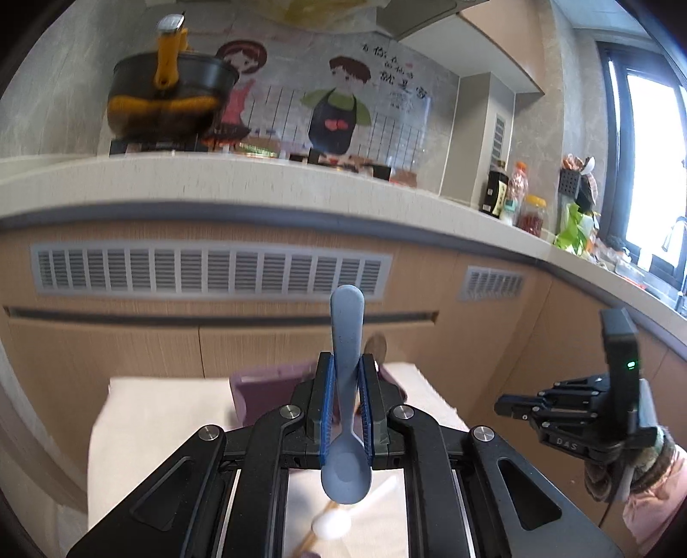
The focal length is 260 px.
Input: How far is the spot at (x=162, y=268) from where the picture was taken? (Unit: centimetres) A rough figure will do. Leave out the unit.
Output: 28
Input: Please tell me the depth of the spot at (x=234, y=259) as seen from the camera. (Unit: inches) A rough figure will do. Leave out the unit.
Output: 12
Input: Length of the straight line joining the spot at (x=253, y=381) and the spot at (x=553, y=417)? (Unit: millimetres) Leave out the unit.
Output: 301
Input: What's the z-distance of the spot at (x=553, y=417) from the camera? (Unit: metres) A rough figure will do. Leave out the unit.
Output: 0.16
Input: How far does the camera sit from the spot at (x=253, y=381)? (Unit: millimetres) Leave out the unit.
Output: 257
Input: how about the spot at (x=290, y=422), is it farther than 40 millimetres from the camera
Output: Yes
